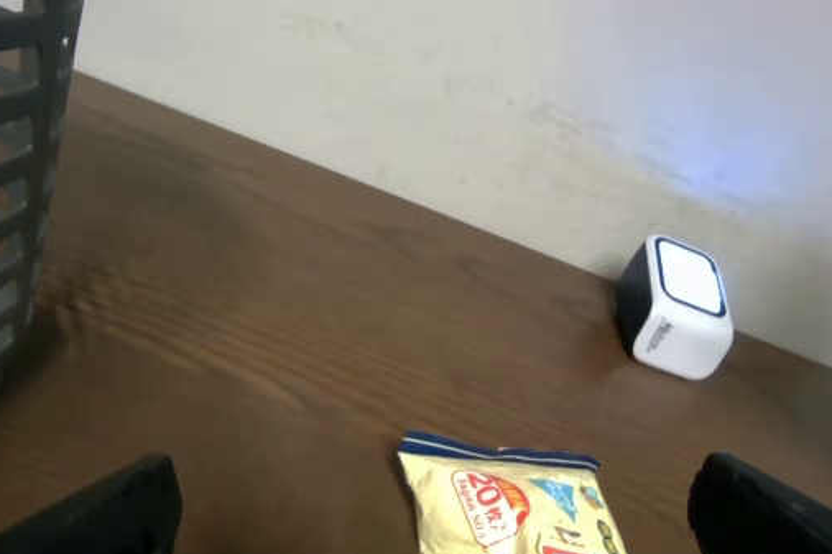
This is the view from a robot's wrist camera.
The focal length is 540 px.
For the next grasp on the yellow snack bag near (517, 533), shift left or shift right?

Easy: right.

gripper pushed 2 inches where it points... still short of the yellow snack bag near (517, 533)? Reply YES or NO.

YES

